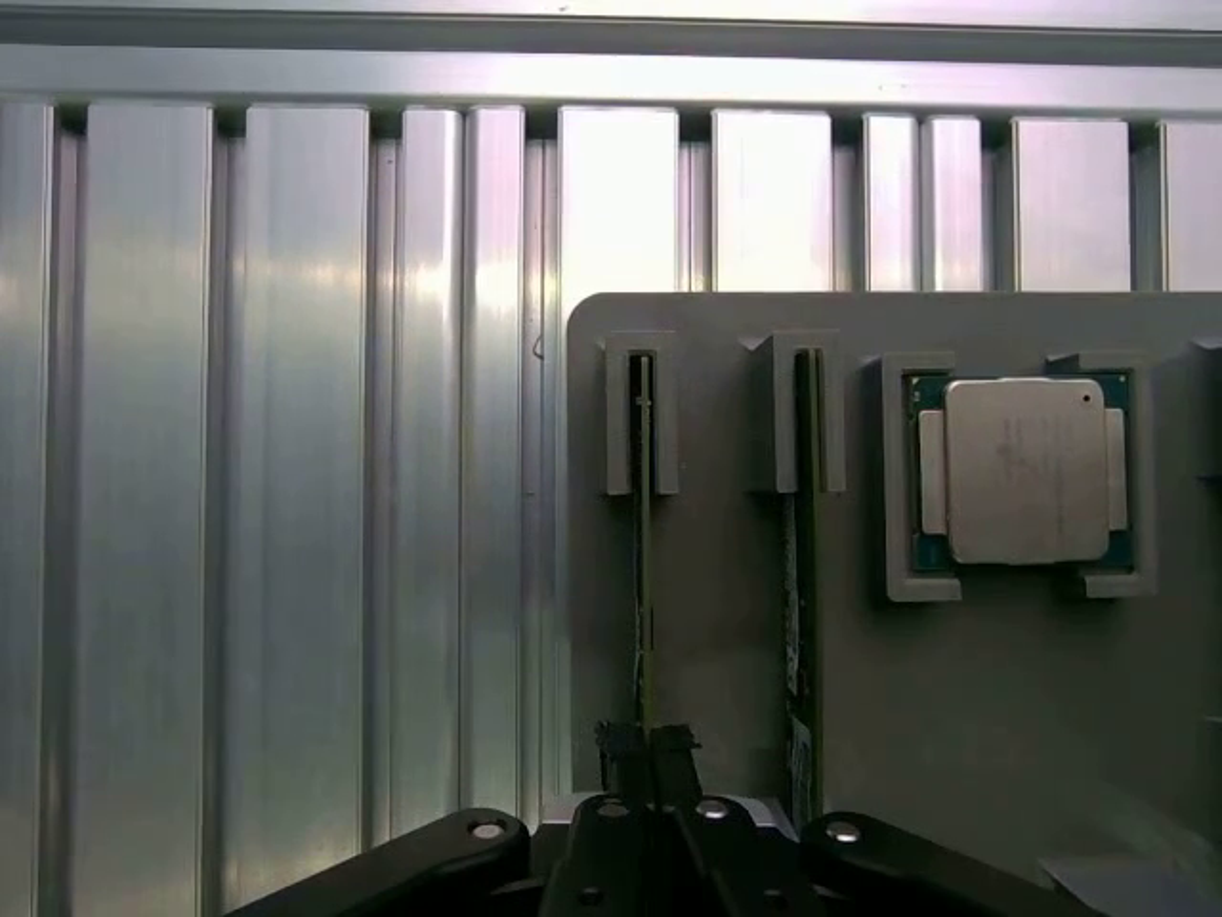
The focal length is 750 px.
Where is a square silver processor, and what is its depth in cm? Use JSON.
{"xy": [1024, 438], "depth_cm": 17.2}
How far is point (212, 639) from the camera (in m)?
0.19
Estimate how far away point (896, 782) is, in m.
0.18
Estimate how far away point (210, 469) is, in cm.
18.8
